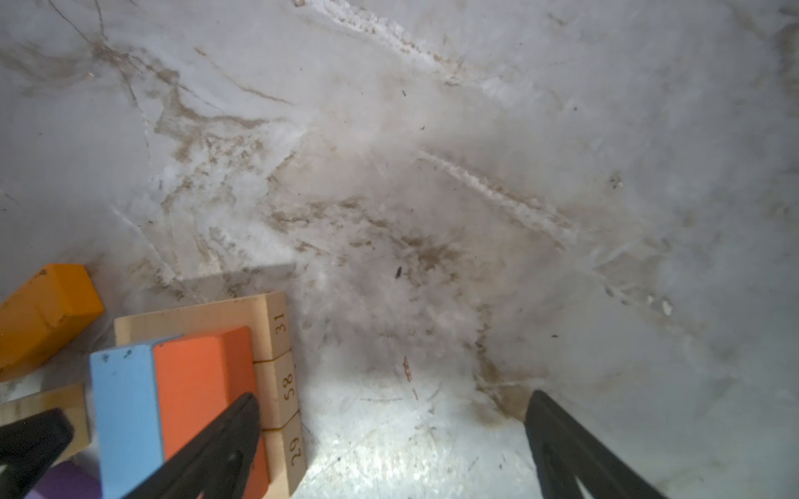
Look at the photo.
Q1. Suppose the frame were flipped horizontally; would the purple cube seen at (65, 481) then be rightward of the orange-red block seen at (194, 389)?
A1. yes

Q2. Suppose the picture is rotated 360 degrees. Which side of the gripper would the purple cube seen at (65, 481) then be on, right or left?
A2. left

